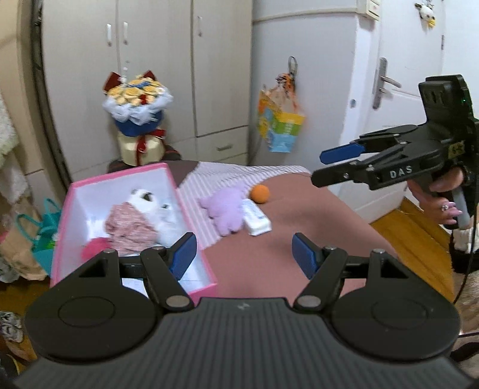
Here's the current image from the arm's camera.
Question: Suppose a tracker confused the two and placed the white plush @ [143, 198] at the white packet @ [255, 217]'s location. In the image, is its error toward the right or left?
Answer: right

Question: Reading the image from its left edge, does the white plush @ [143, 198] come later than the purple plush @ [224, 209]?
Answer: no

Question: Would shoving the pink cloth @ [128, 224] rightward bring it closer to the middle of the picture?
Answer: yes

